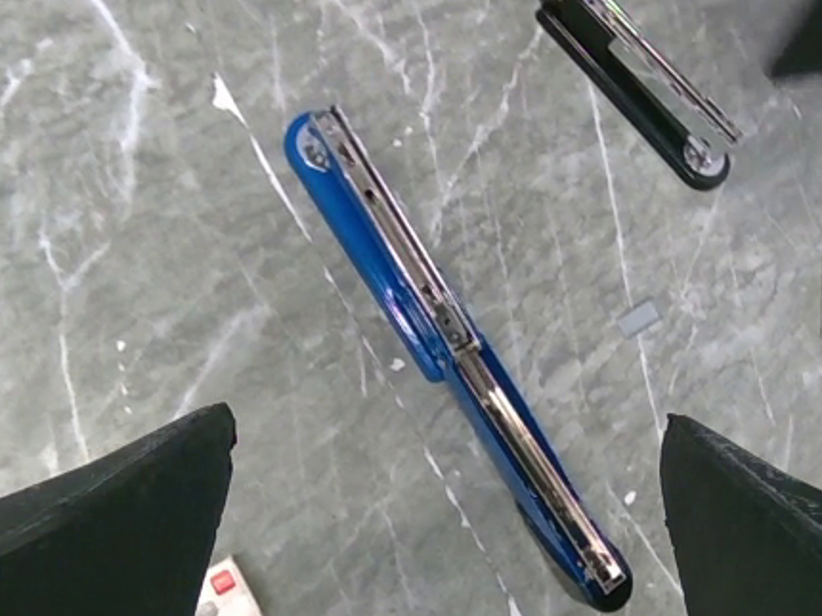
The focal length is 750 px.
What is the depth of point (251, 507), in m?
0.340
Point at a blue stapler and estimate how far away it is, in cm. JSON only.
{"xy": [331, 161], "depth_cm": 36.3}
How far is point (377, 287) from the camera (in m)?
0.374
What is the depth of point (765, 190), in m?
0.477
